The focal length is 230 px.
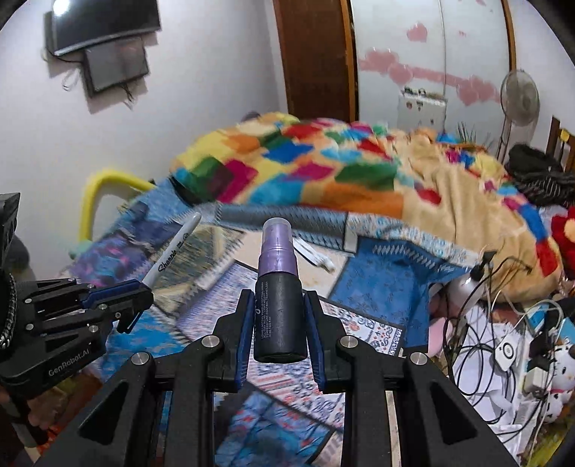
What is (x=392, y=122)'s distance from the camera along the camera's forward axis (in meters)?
1.660

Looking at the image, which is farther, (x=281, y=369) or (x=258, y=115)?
(x=258, y=115)

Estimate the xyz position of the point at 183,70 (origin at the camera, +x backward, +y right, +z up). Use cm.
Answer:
(-118.9, -69.5, 114.1)

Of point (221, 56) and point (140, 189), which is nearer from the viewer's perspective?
point (140, 189)

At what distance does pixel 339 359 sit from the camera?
68mm

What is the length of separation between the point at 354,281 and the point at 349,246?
0.115 metres

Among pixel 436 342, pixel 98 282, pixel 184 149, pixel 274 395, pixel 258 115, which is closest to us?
pixel 274 395

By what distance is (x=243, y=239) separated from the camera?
0.467m

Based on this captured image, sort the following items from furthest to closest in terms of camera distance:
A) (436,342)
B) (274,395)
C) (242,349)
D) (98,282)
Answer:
(98,282)
(436,342)
(274,395)
(242,349)

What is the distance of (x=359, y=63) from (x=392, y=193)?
5.432 ft

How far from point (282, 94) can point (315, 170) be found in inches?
94.00

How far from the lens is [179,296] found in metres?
0.371

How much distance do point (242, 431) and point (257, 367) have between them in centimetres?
9.5

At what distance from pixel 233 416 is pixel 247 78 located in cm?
240.9

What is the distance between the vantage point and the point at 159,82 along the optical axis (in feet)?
3.475

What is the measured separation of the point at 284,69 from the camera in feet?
7.298

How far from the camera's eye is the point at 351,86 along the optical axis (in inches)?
63.10

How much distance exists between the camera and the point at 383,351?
26.7cm

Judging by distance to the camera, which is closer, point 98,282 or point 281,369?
point 281,369

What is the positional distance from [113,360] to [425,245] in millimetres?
634

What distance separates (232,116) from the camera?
1826mm

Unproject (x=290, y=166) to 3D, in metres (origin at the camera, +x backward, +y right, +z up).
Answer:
(-0.663, 0.010, 0.196)

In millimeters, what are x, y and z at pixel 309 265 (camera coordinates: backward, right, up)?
(-399, 38, -54)
